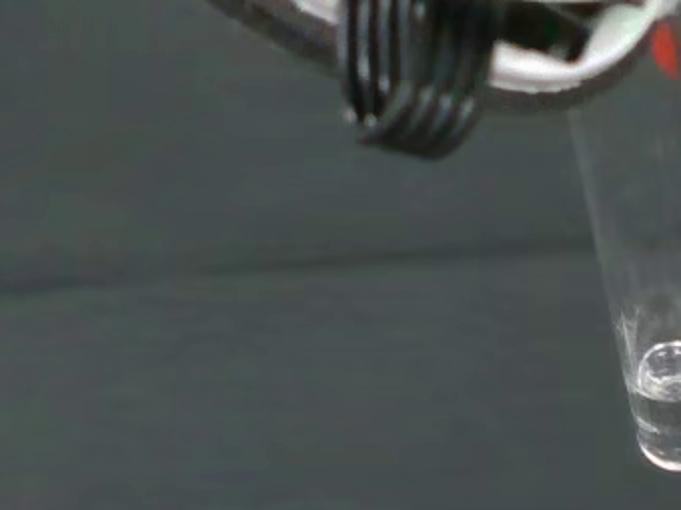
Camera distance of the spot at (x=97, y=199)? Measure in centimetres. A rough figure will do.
62 centimetres
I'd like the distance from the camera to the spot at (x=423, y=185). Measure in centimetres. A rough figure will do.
58 centimetres
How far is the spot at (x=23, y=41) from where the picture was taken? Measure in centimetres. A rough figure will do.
72 centimetres
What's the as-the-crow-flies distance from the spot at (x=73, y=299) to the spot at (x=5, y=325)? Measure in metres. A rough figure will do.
0.03 metres
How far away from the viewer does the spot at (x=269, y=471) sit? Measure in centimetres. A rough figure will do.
49 centimetres
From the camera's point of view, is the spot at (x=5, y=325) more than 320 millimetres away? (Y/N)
Y
